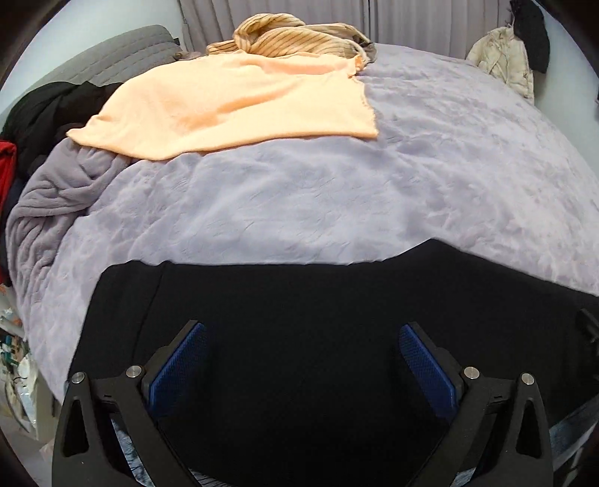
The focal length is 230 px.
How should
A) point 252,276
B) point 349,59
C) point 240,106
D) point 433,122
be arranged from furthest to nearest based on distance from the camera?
point 349,59 → point 240,106 → point 433,122 → point 252,276

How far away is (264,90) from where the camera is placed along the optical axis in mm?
373

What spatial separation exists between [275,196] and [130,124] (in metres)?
0.366

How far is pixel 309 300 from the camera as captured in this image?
0.141m

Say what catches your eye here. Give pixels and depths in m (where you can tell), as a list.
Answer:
- red garment [7,165]
- lavender blanket [299,194]: 0.234 m

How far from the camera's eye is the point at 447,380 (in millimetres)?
60

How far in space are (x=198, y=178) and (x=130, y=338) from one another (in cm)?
21.6

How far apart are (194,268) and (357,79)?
537 mm

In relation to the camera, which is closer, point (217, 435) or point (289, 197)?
point (217, 435)

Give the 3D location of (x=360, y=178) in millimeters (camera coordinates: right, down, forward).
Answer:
(65, -84, 238)

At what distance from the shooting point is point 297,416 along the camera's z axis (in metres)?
0.109

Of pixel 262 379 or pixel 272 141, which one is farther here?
pixel 272 141

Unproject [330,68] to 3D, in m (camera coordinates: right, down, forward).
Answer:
(0.070, -0.451, 0.419)

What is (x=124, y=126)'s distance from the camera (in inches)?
11.67

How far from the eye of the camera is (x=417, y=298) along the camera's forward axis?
12.4 cm

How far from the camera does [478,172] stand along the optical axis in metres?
0.227

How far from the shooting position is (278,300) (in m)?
0.147

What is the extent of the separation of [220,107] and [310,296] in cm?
39.5
